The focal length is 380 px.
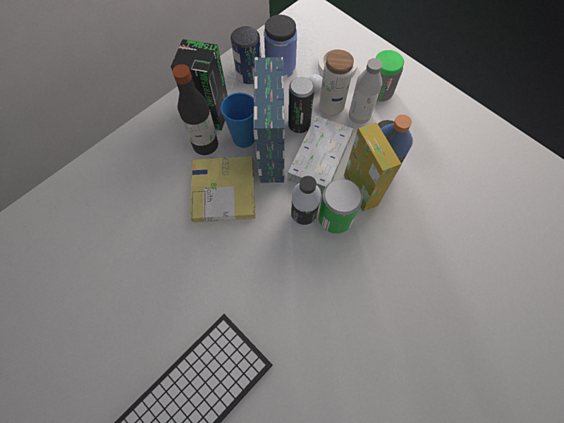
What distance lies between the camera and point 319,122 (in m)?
0.857

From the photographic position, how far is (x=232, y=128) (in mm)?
798

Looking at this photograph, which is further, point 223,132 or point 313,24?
point 313,24

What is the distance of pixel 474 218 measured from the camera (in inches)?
31.57

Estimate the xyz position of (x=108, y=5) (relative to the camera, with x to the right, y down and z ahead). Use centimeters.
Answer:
(-40.6, -48.0, 88.3)

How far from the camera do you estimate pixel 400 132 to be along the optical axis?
68.6cm

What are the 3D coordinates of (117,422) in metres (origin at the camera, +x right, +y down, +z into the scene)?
(-0.279, 0.358, 0.641)

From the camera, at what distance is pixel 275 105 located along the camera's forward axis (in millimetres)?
670

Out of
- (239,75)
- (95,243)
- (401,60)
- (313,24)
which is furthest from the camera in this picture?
(313,24)

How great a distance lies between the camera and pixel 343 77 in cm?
79.0

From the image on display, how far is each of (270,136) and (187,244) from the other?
288 mm

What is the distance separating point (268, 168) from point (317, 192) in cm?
13.5

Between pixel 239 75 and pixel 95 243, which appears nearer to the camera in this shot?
pixel 95 243

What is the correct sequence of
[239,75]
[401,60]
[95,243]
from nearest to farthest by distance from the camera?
[95,243] < [401,60] < [239,75]

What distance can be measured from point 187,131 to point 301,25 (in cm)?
48.0

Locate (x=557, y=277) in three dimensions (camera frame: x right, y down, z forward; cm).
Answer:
(54.8, 13.1, 75.2)

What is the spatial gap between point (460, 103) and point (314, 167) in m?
0.418

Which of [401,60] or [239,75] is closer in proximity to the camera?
[401,60]

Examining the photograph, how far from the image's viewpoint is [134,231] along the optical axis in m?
0.792

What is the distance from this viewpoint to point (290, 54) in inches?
34.83

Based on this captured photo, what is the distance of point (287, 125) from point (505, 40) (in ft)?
6.290

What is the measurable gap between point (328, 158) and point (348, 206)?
6.59 inches

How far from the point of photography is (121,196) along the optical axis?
2.703 feet
